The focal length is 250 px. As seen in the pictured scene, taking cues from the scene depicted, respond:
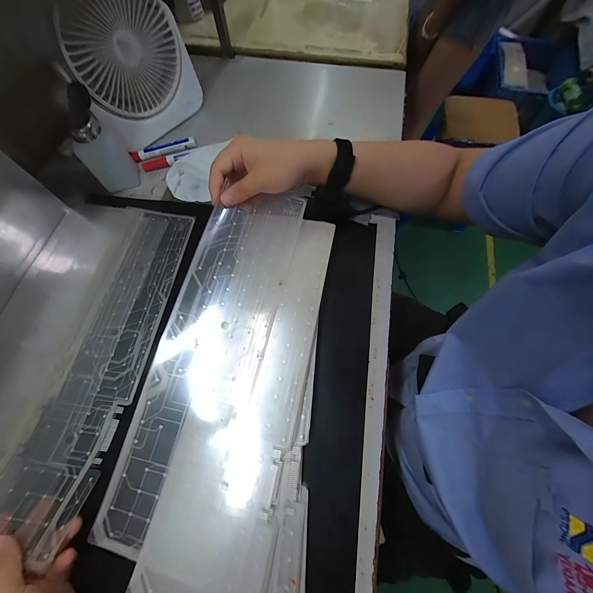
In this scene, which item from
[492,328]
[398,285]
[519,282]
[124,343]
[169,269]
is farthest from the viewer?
[398,285]

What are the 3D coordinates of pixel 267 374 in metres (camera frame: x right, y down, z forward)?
(-0.032, 0.086, 0.279)

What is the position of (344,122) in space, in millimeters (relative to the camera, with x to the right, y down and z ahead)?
(120, -434, 632)

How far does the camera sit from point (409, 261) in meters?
0.739

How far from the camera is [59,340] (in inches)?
12.92

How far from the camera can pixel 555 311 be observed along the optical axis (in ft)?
0.733

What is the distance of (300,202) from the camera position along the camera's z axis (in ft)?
1.143

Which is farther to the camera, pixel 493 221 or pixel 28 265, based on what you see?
pixel 28 265

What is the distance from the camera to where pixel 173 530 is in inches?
9.13

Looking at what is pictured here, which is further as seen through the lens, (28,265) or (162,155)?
(162,155)

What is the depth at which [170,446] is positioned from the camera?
0.840 ft

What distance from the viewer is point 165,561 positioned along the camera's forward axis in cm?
22.5

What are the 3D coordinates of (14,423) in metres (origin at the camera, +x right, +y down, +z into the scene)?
(-0.327, 0.147, 0.294)

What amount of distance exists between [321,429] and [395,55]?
773 mm

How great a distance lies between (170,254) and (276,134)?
1.589ft

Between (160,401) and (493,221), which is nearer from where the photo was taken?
(160,401)

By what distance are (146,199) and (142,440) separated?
1.196 feet

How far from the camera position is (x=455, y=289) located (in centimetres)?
72.2

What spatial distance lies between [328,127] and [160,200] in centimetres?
47.0

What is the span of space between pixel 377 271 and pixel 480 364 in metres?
0.168

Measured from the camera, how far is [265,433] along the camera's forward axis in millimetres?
259

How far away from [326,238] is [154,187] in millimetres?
317

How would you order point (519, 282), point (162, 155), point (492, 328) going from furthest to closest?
point (162, 155)
point (492, 328)
point (519, 282)
